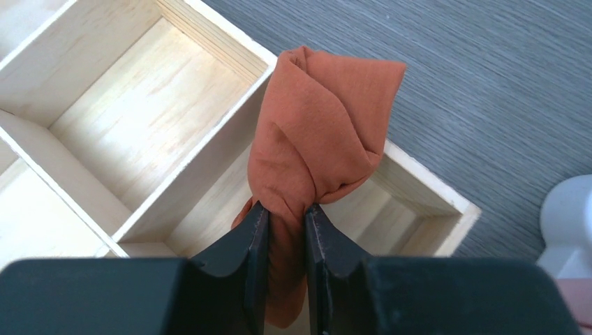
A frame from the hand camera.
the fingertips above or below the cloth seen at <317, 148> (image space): Below.
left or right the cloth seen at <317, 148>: Right.
